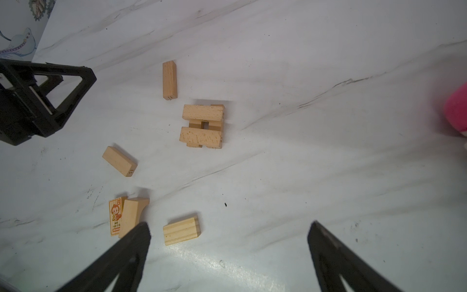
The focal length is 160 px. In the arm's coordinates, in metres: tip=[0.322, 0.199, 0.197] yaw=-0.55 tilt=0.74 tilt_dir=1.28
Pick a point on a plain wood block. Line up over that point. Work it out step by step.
Plain wood block: pixel (169, 67)
Going straight down, the gripper lands at: (251, 197)
Offset right in the image ≈ -0.159 m
Offset up in the image ≈ 0.243 m
Image right, in the arm's axes = (cos(yaw), sin(yaw)) = (cos(-0.55), sin(-0.55)) = (0.853, -0.523)
Image up, in the arm's axes = (-sin(yaw), cos(yaw)) = (0.523, 0.853)
Move = offset right · image right + offset up · image up = -0.159 · (0.853, -0.523) + 0.243 · (0.523, 0.853) = (-0.009, 0.290) m
Target = tip + move = (0.322, 0.199) + (-0.009, 0.290) = (0.313, 0.489) m
Length of the move = √((-0.009)² + 0.290²) = 0.290 m
Already lined up (within 0.02 m)? 0.290 ≥ 0.02, so no
